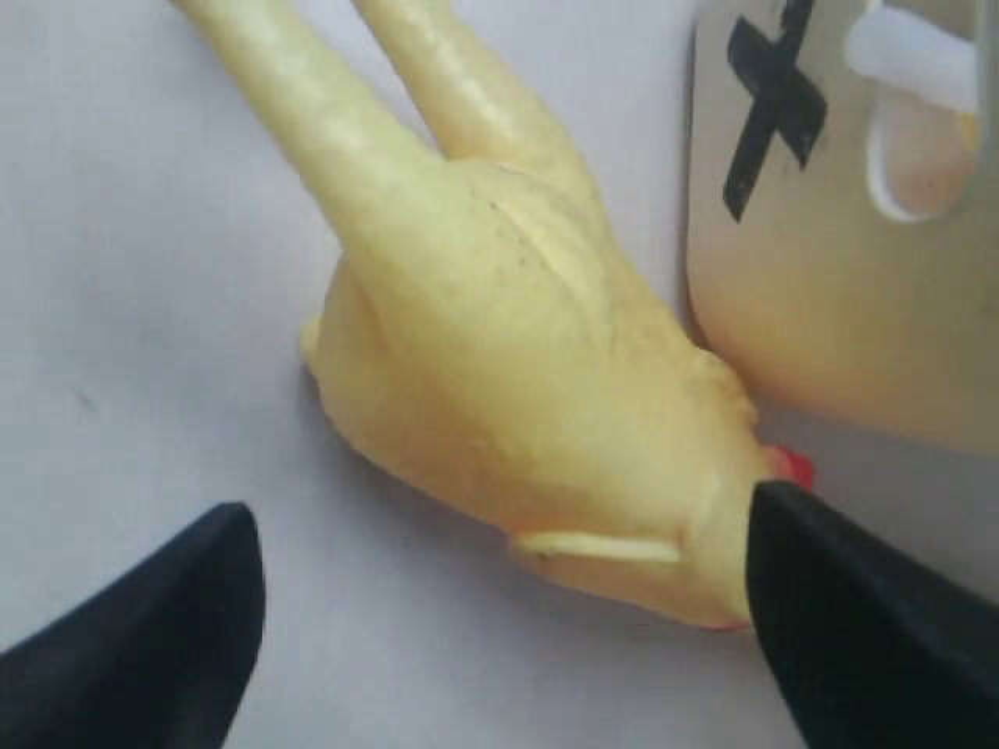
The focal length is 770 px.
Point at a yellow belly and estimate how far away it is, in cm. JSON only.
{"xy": [515, 392], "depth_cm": 13.8}
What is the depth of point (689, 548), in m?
0.15
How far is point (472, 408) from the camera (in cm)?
14.1
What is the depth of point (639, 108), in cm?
24.5
